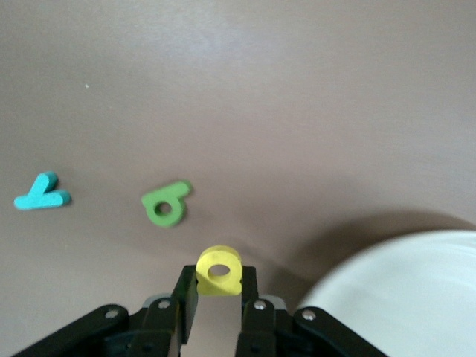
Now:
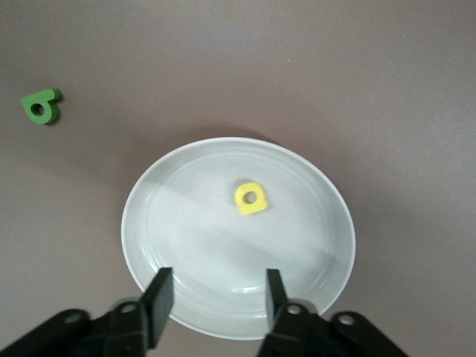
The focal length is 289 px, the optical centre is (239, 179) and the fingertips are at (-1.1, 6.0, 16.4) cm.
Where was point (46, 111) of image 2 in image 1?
[174, 209]
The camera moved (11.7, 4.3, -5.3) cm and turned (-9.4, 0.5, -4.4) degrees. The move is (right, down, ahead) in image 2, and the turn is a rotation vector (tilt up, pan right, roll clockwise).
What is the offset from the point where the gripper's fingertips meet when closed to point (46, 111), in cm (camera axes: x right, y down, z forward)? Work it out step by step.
Match in image 1: (174, 209)
Lens distortion: small
With the camera's turn undone = (174, 209) rotated by (9.4, -0.5, 4.4) degrees = (171, 156)
Parallax in x = 171 - 46 = 125 px
Pixels from centre = 171 - 239 = -68 px
Depth = (focal length · move right - pixels from centre · move ahead) / parallax = (289 · 11.7 - (-68) · (-5.3)) / 125 = (3381.3 - 360.4) / 125 = 3020.9 / 125 = 24.2 cm
Right of the camera ≈ -16.4 cm
Down from the camera ≈ -5.8 cm
Offset = (right, down, depth) - fingertips = (-16.4, -5.8, 24.2) - (-1.1, 6.0, 16.4) = (-15.3, -11.8, 7.8) cm
Would the fingertips close on that exact spot? no
